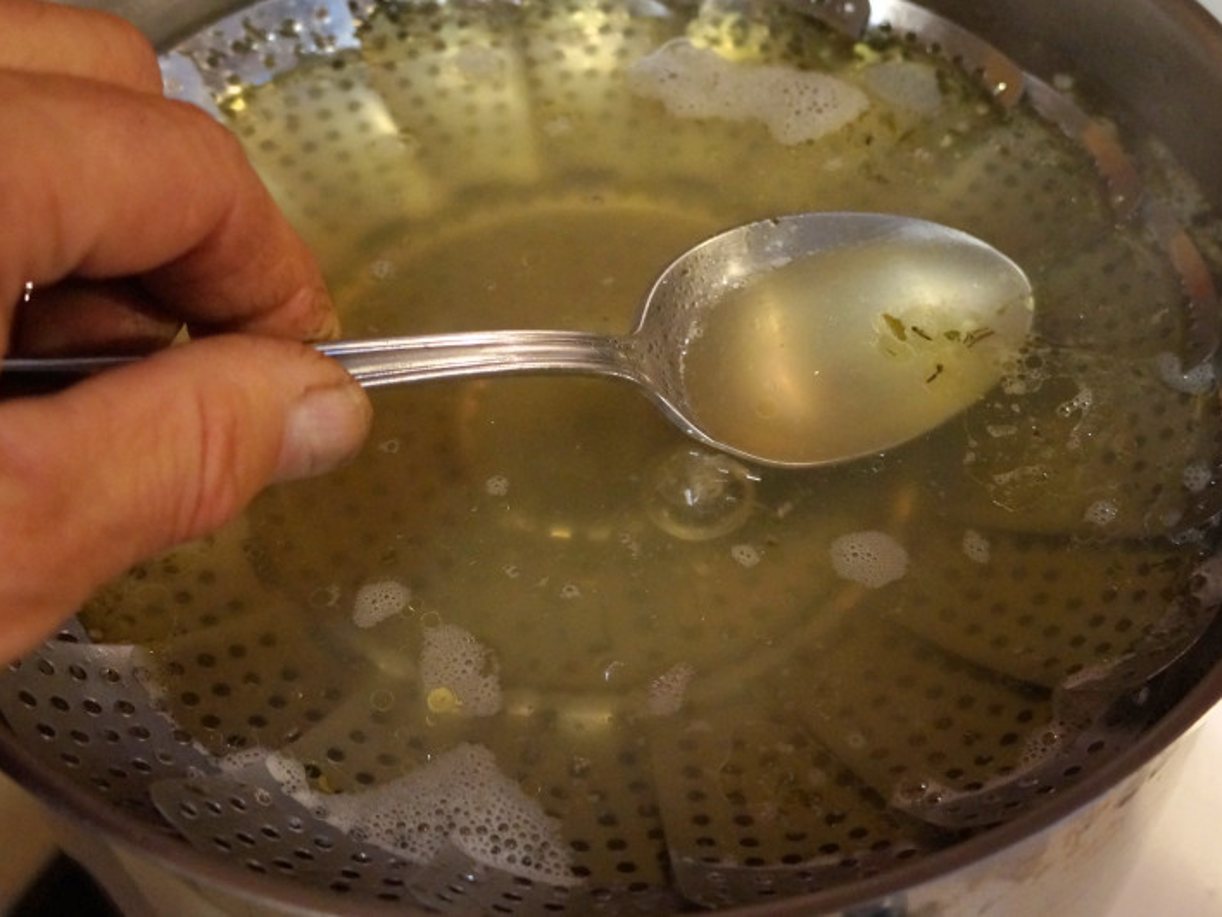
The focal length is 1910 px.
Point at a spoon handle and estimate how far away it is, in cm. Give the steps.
Position in the image: (418, 356)
Opposite edges: (4, 366), (630, 356)
Size in the image = √((630 - 4)² + (366 - 356)²) = 626 px
Physical size ≈ 10.0 cm
Distance = focal length × physical size / size in the image = 1910 × 10.0 / 626 = 30.5 cm
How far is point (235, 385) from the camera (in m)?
0.249
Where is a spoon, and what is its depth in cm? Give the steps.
Position in the image: (763, 337)
Opposite edges: (11, 372), (1026, 323)
Size in the image = √((1026 - 11)² + (372 - 323)²) = 1016 px
Physical size ≈ 18.1 cm
Distance = focal length × physical size / size in the image = 1910 × 18.1 / 1016 = 34.0 cm
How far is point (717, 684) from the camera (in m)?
0.310
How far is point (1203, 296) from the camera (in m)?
0.345
